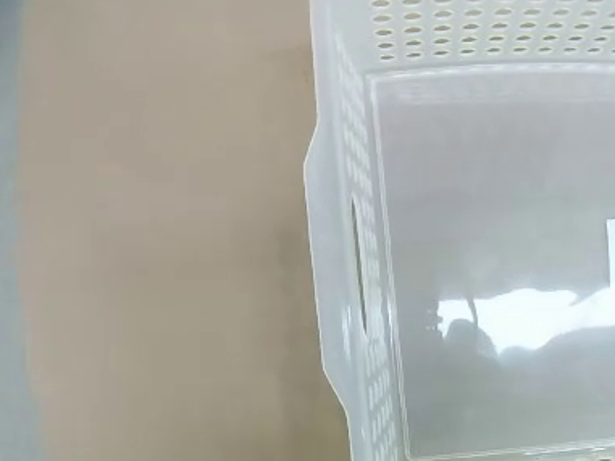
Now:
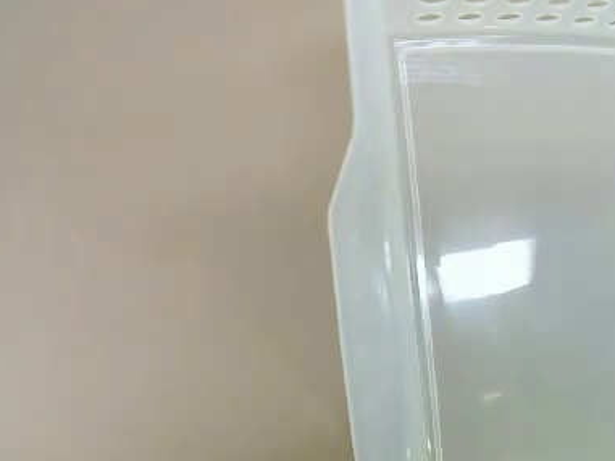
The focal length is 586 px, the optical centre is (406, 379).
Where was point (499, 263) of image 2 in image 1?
out of view
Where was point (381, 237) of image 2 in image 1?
moved
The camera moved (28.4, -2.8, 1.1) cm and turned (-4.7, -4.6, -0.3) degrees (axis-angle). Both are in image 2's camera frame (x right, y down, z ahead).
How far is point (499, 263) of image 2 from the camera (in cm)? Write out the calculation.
In image 1: out of view, so can't triangulate
Estimated depth ≈ 18.7 cm
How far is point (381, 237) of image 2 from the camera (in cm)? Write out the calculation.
In image 1: it moved, so can't triangulate
Estimated depth ≈ 10.1 cm
